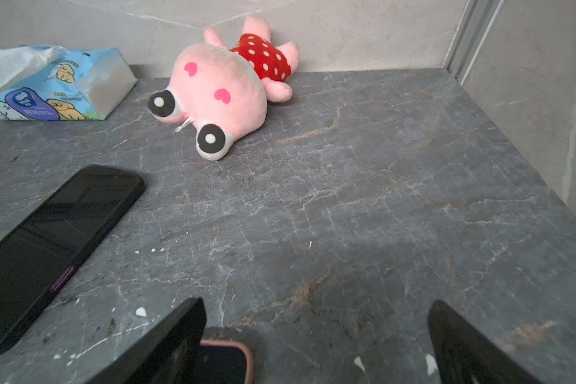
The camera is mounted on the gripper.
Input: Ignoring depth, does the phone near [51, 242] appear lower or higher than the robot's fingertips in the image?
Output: higher
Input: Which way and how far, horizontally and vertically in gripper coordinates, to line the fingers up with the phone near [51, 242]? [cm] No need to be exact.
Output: left by 22, then down by 5
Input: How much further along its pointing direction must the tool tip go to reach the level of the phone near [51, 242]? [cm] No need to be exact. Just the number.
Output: 9
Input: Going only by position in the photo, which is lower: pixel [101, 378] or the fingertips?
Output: pixel [101, 378]
